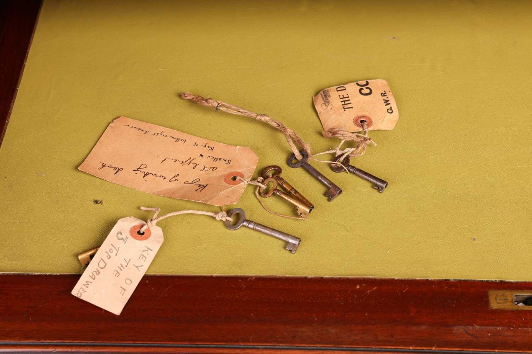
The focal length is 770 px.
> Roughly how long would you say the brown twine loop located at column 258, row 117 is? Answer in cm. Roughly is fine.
close to 9 cm
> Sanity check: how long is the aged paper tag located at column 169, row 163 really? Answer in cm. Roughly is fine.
Roughly 10 cm at its longest.
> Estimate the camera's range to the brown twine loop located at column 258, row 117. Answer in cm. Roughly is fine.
It's roughly 49 cm from the lens.
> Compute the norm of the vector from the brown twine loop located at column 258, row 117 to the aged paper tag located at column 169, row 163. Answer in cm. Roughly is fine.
About 6 cm apart.
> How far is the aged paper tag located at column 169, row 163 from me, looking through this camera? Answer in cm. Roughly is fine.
That's 48 cm.
